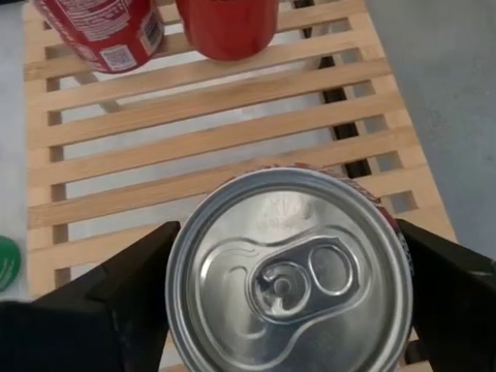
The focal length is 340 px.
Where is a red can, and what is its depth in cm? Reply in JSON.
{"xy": [229, 26], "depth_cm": 20.0}
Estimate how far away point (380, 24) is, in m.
1.37
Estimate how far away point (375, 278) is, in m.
0.08
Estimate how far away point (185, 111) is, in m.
0.23
